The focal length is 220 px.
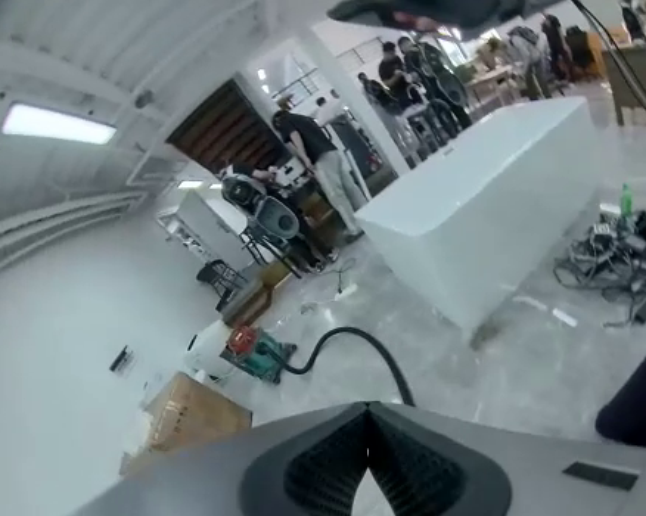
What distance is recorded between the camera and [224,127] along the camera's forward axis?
3.50 m

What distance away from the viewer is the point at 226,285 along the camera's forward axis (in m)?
4.25

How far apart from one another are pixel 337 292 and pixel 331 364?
30.40 inches

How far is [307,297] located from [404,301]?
4.164 ft

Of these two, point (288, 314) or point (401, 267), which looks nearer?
point (401, 267)

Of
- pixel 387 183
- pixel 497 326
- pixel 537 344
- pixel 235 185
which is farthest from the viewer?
pixel 387 183

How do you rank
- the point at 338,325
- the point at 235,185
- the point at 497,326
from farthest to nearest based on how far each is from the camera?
the point at 235,185 > the point at 338,325 > the point at 497,326

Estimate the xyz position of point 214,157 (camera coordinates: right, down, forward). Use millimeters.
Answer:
(-1926, -1797, 3809)

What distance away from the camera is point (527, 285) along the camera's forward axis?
32.51 inches

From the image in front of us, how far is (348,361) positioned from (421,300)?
0.59 meters

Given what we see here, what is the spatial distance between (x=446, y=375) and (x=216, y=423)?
1.43 m

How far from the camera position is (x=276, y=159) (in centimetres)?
424.5

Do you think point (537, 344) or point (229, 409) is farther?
point (229, 409)

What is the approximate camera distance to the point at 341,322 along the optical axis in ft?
5.33

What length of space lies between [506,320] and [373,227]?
803 mm

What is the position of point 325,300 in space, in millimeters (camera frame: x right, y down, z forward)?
(15, 389, 2061)

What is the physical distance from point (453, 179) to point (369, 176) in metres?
2.83

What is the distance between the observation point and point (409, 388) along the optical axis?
0.87 metres

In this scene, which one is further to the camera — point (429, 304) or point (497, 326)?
point (429, 304)

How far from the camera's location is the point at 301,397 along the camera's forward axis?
1.29 meters

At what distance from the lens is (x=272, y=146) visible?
4.15 m

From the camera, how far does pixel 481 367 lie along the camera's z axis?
2.332ft

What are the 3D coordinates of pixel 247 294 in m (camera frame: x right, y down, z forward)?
(-1.189, 0.537, 3.449)
